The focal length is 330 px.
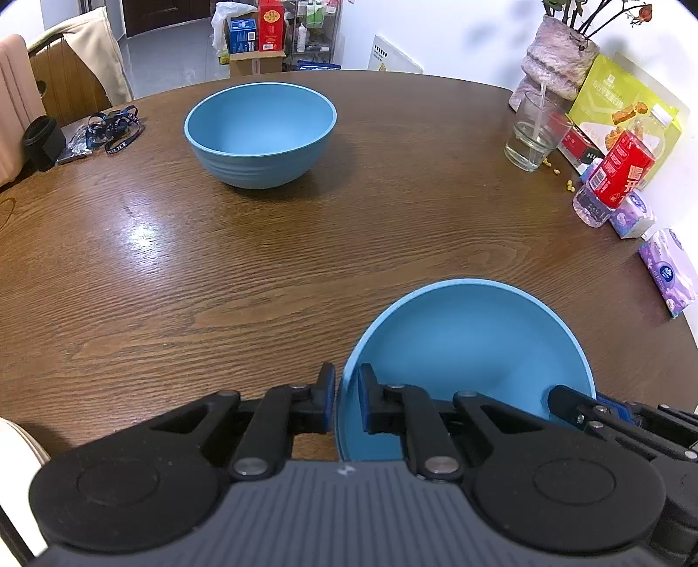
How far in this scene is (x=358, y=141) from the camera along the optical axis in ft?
1.26

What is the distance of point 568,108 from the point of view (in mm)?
479

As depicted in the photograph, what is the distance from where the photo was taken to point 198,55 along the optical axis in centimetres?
216.1

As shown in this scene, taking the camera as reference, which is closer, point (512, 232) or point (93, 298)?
point (93, 298)

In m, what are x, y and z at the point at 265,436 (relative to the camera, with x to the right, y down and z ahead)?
(-0.020, 0.034, 0.070)

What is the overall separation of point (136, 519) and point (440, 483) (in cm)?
5.7

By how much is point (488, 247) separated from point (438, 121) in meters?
0.25

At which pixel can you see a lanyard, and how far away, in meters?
(114, 127), 0.328 meters

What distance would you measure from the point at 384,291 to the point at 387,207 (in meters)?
0.10

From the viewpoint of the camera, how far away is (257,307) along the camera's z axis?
0.26 m

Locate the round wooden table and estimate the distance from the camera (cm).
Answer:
(262, 271), 27.2 cm

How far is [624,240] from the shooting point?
15.91 inches

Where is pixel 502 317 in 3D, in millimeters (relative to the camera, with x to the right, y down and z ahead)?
(95, 16, 185)

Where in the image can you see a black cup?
[44,142]

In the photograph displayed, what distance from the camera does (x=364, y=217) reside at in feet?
1.05

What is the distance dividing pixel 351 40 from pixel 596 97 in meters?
1.45

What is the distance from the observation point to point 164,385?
211mm

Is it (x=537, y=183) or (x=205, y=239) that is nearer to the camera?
(x=205, y=239)

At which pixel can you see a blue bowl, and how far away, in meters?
(471, 349), 0.197 meters

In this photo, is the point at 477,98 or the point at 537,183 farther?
the point at 477,98

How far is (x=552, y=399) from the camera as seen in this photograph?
0.16 metres
